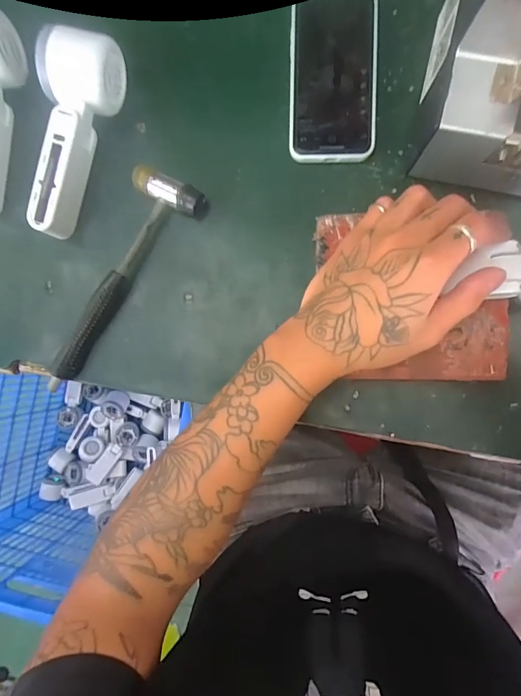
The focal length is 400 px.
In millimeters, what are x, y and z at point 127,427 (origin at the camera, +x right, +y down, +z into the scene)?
(-342, 205, 1032)

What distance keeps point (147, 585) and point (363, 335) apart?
22.4cm

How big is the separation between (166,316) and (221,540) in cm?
19.2

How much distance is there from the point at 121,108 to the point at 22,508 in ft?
3.351

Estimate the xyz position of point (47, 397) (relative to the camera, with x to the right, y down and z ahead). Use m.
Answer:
(-0.555, 0.128, 1.049)

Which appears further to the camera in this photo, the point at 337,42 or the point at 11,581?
the point at 11,581

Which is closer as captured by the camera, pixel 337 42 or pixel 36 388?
pixel 337 42

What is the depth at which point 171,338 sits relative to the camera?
36.3cm

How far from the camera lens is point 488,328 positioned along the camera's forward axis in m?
0.308

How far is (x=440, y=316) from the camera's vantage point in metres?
0.266

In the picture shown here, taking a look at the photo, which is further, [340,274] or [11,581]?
[11,581]

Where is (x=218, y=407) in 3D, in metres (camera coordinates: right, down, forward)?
(-0.030, 0.042, 0.287)

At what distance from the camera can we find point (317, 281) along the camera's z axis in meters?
0.295

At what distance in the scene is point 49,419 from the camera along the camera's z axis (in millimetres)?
1070

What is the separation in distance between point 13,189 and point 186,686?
0.427 m

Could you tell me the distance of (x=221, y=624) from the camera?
12.34 inches

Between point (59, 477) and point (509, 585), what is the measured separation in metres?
1.208

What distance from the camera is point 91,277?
388 mm

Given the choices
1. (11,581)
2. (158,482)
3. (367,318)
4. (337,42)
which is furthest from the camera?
(11,581)

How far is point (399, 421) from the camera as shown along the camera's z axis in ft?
1.141

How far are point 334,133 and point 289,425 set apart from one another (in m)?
0.255

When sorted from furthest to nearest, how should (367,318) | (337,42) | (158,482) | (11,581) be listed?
1. (11,581)
2. (337,42)
3. (158,482)
4. (367,318)

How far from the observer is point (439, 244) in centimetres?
24.7
